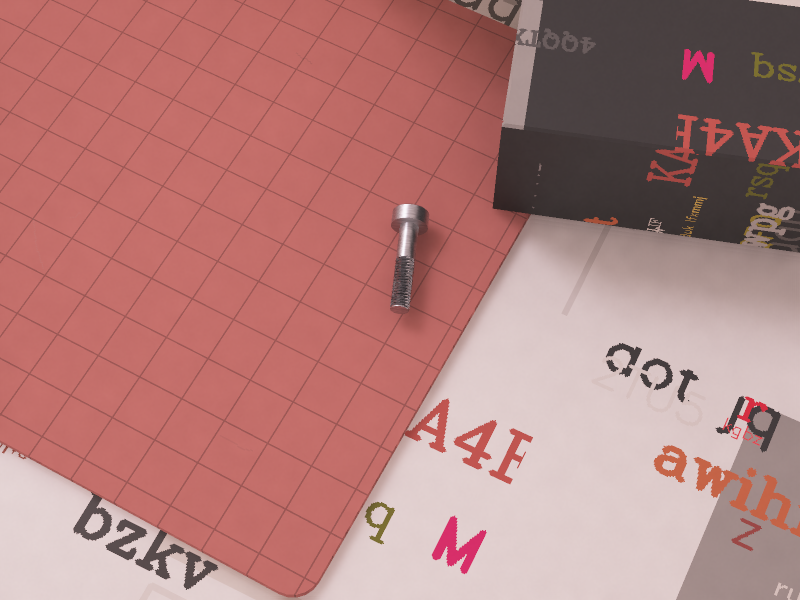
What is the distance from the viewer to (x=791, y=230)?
0.44 meters

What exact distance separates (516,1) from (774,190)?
12.4 centimetres

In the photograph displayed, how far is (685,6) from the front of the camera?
0.43 metres

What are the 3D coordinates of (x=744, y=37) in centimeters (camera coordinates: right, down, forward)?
(10.1, -7.7, 42.6)

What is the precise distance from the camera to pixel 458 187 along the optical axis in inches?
18.10

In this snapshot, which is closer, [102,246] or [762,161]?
[762,161]

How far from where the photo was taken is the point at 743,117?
414 mm

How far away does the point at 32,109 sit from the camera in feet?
1.55

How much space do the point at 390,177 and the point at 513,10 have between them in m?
0.08

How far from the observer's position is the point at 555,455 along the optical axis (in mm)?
423

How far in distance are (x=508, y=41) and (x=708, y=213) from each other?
0.313ft

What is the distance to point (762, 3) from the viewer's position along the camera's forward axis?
17.00 inches

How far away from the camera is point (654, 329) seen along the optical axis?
17.36 inches

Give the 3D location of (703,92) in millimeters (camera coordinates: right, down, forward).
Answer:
(87, -59, 418)

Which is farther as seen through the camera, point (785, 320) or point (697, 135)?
point (785, 320)

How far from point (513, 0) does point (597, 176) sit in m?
0.10
